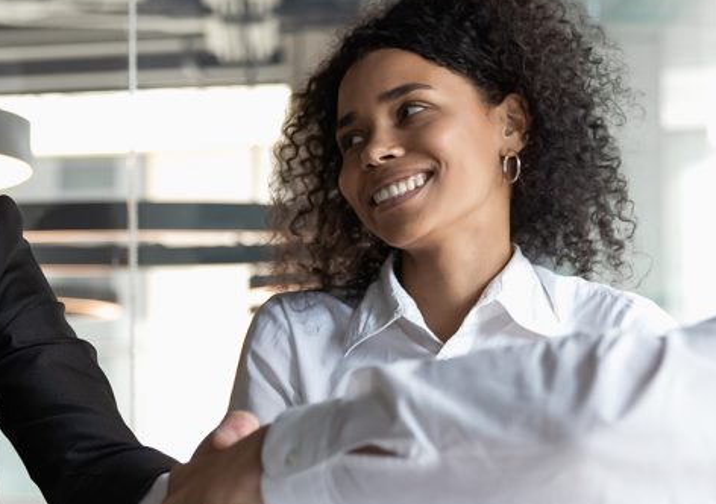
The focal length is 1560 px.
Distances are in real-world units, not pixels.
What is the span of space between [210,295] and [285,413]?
122 inches

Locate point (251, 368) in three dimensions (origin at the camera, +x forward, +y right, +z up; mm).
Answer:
(2451, -169, -183)

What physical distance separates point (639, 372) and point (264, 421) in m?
1.28

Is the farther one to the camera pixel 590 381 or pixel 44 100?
pixel 44 100

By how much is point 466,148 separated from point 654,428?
1409mm

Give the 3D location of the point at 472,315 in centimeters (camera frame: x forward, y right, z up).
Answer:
(242, 18, -10)

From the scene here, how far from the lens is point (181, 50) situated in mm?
4504

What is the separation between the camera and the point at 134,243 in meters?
4.41

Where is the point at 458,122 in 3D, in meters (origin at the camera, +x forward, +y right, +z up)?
(2.54, 0.16, 0.21)

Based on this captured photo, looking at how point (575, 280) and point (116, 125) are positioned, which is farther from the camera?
point (116, 125)

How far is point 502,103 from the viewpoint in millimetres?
2669

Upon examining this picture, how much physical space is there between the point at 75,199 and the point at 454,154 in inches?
85.7

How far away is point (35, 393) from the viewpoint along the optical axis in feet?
7.50

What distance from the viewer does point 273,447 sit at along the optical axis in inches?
51.0

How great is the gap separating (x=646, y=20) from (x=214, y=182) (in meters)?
1.36

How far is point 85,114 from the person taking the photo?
4.47 metres

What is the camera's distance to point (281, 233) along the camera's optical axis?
303 centimetres

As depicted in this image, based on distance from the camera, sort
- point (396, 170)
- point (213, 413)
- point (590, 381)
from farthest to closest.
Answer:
point (213, 413) → point (396, 170) → point (590, 381)

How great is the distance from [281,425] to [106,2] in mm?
3429

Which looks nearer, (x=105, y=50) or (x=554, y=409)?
(x=554, y=409)

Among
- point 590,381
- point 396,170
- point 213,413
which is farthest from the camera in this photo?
point 213,413

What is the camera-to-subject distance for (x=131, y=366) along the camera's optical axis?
437 cm

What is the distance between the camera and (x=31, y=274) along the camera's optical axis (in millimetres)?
2447
